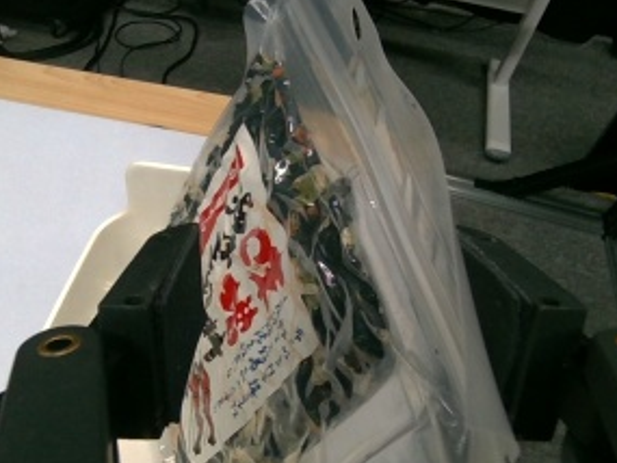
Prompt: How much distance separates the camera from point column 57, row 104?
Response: 441 millimetres.

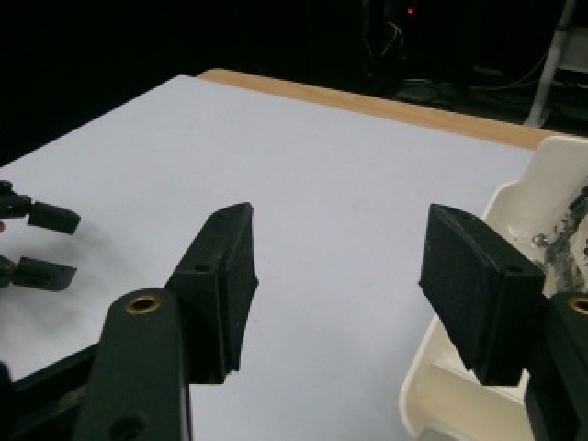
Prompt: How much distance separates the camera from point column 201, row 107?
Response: 590 millimetres.

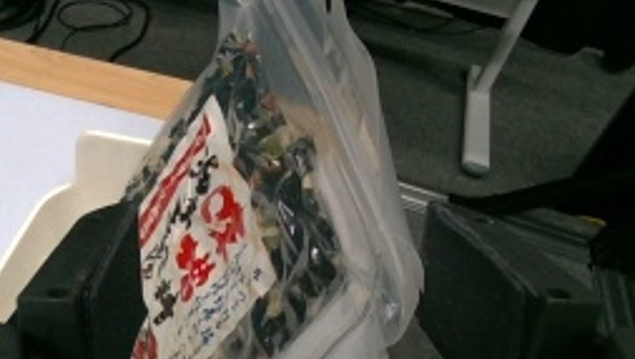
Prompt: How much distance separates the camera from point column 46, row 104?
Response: 425 millimetres.

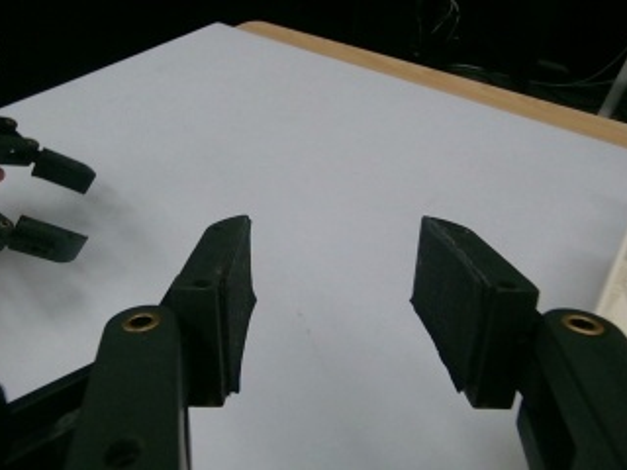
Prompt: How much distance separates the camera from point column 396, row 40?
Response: 1624 millimetres.

